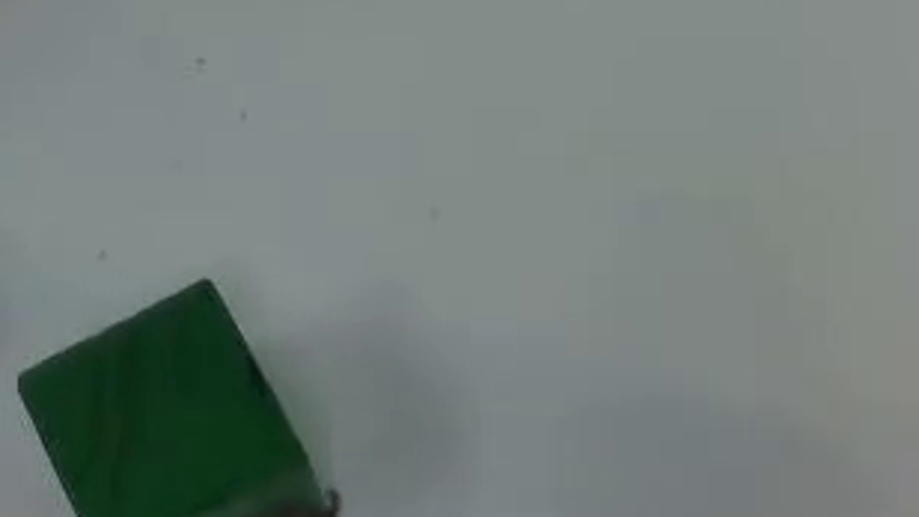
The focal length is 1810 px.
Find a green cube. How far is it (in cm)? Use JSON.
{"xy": [168, 438], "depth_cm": 38.7}
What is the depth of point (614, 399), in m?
0.437
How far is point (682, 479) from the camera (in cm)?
42.7
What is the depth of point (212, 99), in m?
0.483
